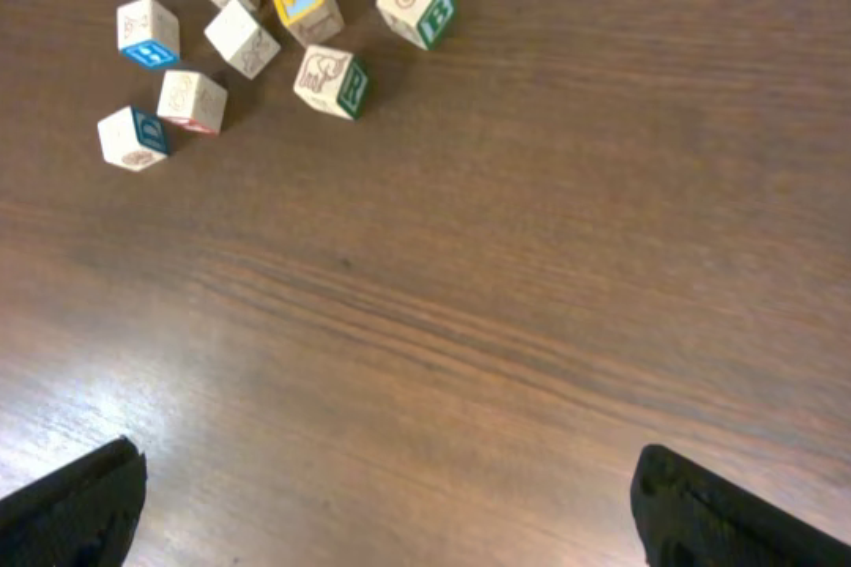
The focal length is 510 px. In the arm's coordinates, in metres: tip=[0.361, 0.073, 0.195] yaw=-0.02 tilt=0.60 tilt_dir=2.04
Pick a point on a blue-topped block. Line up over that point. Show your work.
Blue-topped block: at (147, 52)
Going straight down, the gripper lands at: (499, 376)
Offset right in the picture ≈ -0.240 m
Offset up in the picture ≈ 0.222 m
Picture right, in the arm's axes = (cos(yaw), sin(yaw)) = (cos(-0.02), sin(-0.02)) = (1.000, -0.020)
Picture up, in the arm's axes = (-sin(yaw), cos(yaw)) = (0.020, 1.000)
Move = offset right · picture right + offset up · picture up = -0.240 · (1.000, -0.020) + 0.222 · (0.020, 1.000) = (-0.236, 0.227) m
Goal = tip + move = (0.361, 0.073) + (-0.236, 0.227) = (0.125, 0.300) m
Length of the move = √((-0.236)² + 0.227²) = 0.327 m
Lined up before moving (within 0.02 m)? 0.327 ≥ 0.02, so no
